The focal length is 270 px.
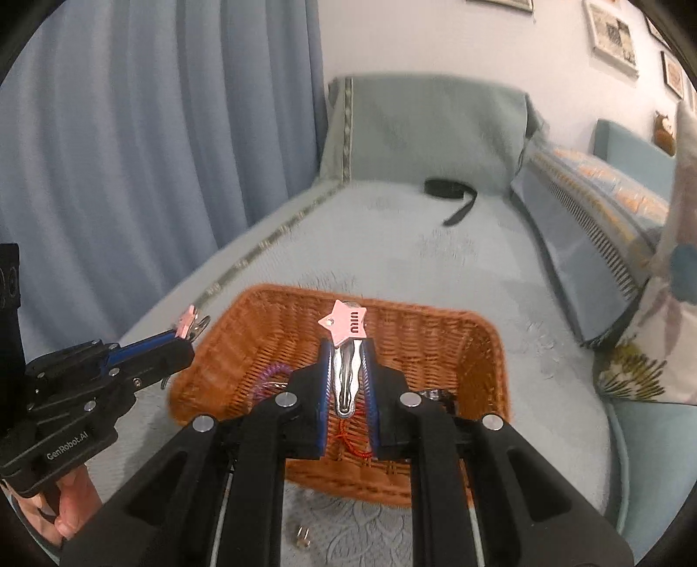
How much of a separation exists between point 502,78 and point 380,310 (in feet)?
3.67

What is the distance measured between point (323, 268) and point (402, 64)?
3.224ft

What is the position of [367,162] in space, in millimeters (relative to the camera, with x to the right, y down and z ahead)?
(77, -456, 936)

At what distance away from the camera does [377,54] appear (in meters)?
0.82

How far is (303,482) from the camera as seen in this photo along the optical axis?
14.3 cm

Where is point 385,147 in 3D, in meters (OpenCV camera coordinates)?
(0.140, -0.503, 0.896)

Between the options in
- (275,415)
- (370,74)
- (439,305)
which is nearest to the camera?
(275,415)

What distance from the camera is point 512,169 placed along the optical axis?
0.76m

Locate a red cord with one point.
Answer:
(348, 441)

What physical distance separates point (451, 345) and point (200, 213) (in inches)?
23.78

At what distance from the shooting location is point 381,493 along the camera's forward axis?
0.13 meters

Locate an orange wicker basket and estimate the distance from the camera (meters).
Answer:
[435, 340], 0.269 meters

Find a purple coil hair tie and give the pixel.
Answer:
(270, 374)

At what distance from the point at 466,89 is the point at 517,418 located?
1.00 meters

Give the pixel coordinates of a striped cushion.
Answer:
(587,235)

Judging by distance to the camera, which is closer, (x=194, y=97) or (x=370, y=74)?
(x=194, y=97)

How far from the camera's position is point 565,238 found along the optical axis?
0.41 metres

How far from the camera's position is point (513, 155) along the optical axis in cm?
73.5

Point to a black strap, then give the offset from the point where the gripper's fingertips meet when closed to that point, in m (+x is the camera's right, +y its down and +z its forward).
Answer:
(448, 192), offset (0.322, -0.327, 0.648)

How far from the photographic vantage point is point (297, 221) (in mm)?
654

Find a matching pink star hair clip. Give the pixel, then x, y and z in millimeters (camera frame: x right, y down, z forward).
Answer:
(346, 325), at (-1, 20, 124)

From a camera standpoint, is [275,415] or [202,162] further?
[202,162]

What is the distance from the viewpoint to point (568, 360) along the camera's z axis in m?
0.27
